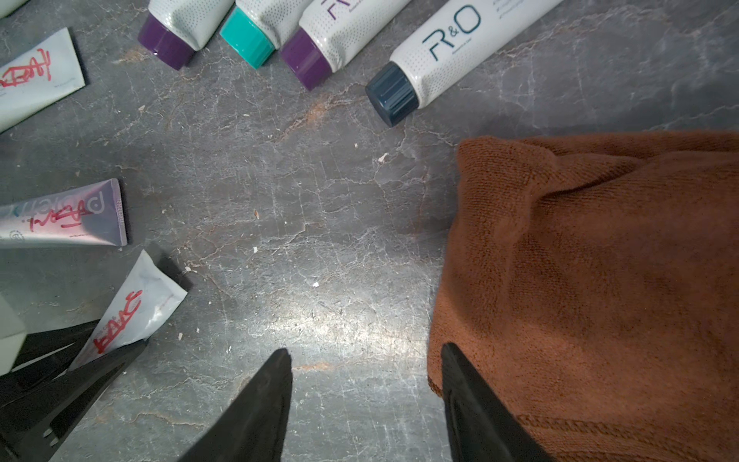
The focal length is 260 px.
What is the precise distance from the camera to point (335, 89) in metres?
0.174

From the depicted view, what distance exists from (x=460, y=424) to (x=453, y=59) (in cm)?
14.6

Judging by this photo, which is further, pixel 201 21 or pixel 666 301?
pixel 201 21

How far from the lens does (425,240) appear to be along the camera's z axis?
0.167 meters

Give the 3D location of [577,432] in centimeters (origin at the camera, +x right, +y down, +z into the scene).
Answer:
(11.2, 10.1, 13.5)

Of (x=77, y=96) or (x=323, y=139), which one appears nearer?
(x=323, y=139)

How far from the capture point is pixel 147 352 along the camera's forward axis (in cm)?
22.4

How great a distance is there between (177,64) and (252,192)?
0.335 ft

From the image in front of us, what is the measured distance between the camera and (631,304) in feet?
0.400

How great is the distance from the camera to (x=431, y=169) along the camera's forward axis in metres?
0.164

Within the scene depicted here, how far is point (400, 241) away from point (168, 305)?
199 millimetres

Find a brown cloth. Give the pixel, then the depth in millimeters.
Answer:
(599, 280), 126 millimeters

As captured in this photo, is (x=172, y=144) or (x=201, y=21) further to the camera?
(x=172, y=144)

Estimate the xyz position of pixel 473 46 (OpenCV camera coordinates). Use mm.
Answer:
(57, -86, 133)

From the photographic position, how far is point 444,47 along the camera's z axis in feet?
0.428

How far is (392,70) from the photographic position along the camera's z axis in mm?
138

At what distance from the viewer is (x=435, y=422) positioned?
0.172m

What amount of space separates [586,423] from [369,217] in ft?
0.509
